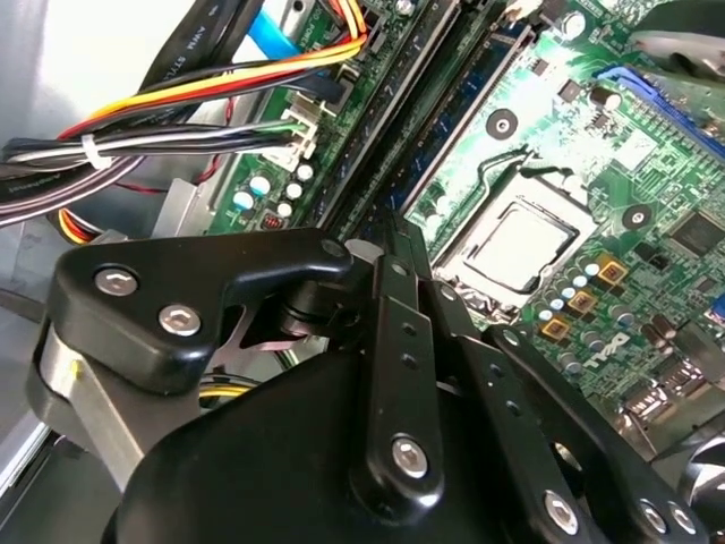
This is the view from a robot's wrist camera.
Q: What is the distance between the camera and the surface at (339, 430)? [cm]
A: around 7.3 cm
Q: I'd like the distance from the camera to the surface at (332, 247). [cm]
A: around 11.9 cm
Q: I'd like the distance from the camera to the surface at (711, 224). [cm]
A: around 19.0 cm
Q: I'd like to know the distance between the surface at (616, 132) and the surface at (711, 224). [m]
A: around 0.065 m
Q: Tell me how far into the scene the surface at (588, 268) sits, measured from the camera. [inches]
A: around 7.7 in
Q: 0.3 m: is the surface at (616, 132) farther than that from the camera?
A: no
